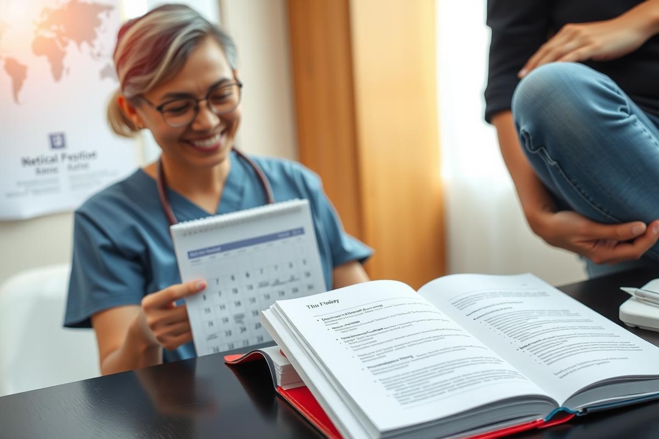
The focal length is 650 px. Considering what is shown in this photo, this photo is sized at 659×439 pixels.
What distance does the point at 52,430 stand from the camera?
20.8 inches

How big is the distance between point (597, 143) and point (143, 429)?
58 centimetres

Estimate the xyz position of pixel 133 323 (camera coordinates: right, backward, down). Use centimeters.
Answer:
(-28, -94, 15)

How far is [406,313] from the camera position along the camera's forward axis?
0.57 meters

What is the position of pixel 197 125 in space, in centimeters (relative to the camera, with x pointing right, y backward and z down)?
(-22, -108, -16)

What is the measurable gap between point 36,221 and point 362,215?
102cm

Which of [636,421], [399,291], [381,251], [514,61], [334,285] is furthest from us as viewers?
[381,251]

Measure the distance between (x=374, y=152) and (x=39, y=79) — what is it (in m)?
1.04

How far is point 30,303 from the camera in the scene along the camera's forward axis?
3.81 ft

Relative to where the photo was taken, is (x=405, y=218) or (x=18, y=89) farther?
(x=405, y=218)

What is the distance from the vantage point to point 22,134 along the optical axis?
1865 mm

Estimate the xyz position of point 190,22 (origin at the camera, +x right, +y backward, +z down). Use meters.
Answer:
(-0.24, -1.10, -0.33)

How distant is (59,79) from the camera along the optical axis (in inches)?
75.4

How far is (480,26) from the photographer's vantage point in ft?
6.31

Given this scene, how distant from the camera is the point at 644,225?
0.78 meters

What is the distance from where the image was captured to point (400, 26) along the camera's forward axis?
2143 millimetres

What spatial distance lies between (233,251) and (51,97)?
130 centimetres

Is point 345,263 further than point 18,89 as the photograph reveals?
No

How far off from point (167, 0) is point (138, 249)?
56.4 inches

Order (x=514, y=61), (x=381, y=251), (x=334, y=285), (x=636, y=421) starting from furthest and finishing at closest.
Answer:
(x=381, y=251) > (x=334, y=285) > (x=514, y=61) > (x=636, y=421)

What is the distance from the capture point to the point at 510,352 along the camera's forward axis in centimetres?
55

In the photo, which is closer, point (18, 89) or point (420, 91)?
point (18, 89)

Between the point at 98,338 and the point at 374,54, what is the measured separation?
55.5 inches
